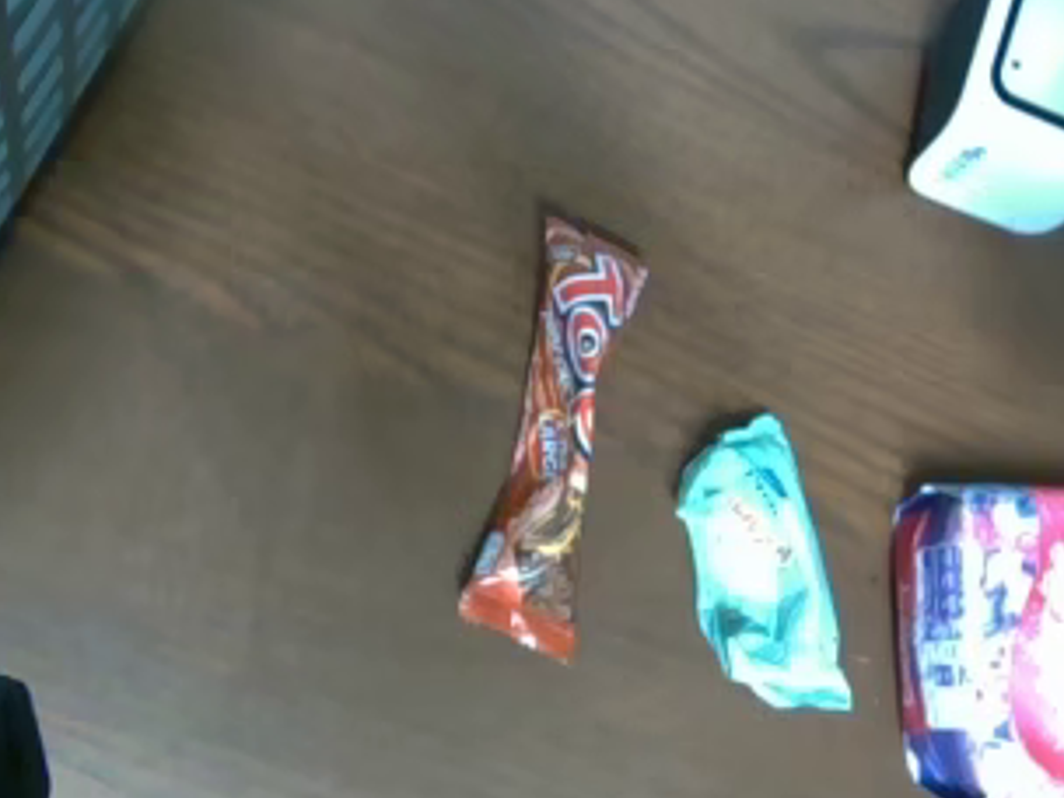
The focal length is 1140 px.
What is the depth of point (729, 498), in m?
0.469
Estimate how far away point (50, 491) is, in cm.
43.1
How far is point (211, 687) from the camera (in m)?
0.425
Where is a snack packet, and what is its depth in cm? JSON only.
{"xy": [743, 505], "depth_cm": 46.8}
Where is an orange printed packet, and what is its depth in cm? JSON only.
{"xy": [516, 600], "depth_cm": 45.3}
